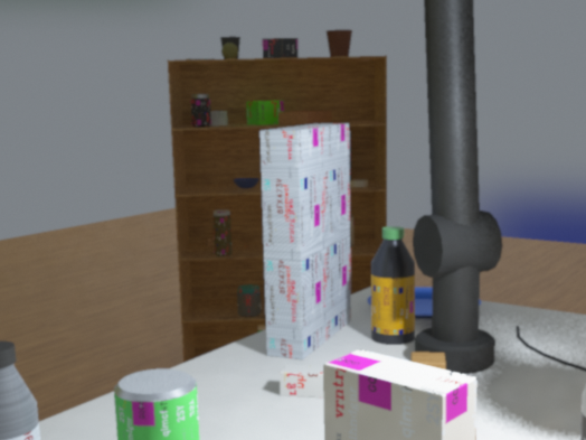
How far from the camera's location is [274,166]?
3.428ft

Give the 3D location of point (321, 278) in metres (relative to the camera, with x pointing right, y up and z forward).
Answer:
(0.039, -0.080, 1.122)

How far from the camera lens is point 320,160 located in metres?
1.10

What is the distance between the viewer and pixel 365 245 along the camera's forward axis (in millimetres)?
2904

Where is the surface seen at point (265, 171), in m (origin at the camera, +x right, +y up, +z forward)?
(-0.035, 0.061, 1.051)

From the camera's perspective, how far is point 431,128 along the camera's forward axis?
1009 mm

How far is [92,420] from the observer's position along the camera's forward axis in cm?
88.8

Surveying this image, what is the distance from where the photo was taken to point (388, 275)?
111.2cm

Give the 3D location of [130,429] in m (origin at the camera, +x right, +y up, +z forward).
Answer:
(-0.127, -0.163, 0.632)

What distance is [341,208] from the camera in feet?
3.89

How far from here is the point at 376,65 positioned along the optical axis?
289.8 cm

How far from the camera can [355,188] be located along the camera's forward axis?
9.099ft
